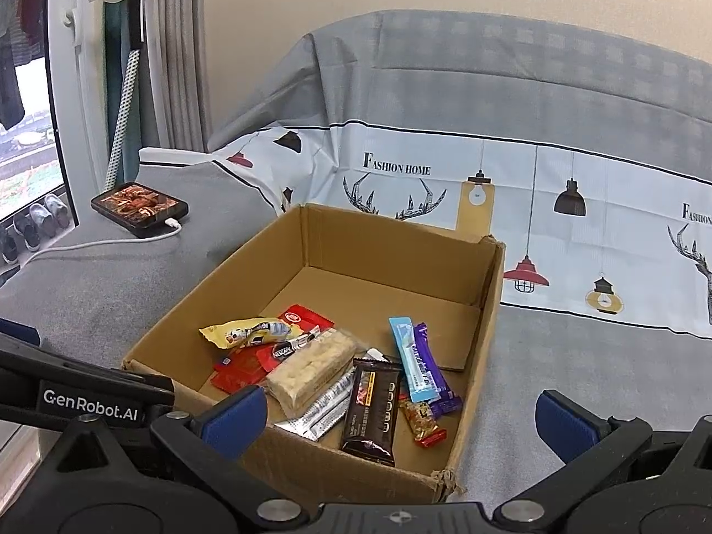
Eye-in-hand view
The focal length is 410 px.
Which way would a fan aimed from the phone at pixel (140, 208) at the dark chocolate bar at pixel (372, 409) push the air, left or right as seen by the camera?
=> right
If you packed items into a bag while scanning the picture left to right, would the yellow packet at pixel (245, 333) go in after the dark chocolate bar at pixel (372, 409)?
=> no
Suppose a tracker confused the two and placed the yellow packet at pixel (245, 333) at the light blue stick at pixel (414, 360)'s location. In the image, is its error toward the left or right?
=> right
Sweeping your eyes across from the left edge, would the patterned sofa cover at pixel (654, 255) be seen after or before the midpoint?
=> after
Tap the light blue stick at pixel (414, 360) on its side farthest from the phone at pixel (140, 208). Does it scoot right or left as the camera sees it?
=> left
